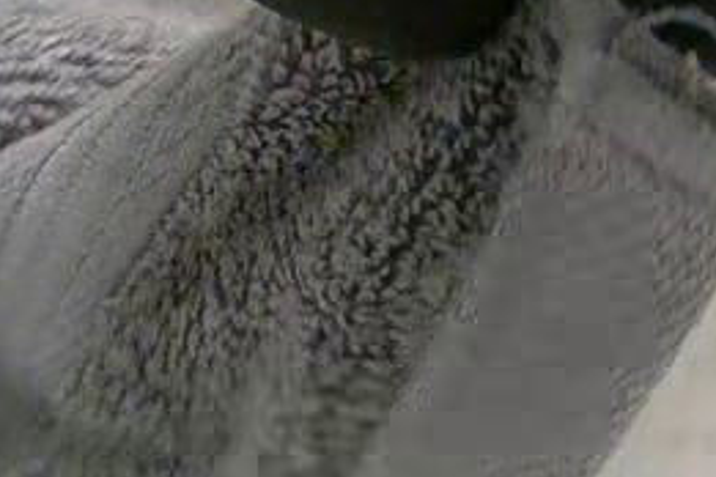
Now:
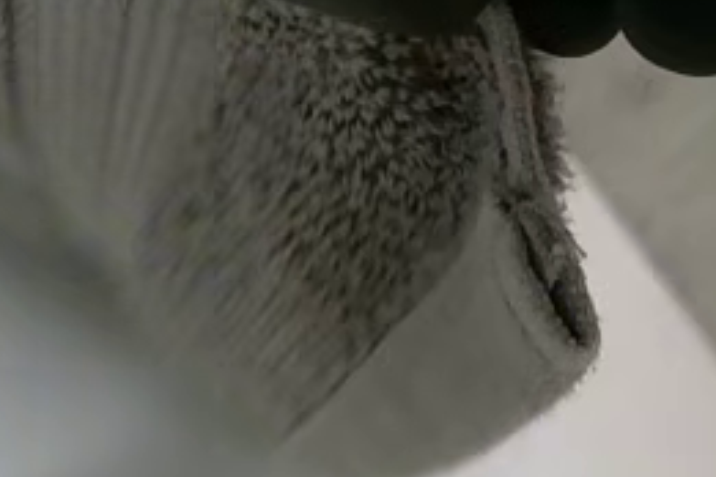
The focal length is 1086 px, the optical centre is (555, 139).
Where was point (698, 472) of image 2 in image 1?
out of view
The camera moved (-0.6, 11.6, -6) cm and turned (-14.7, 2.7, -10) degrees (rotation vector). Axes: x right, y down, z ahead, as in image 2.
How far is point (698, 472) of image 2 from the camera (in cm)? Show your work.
Same point in image 1: out of view, so can't triangulate
Depth by eye ≈ 60.8 cm
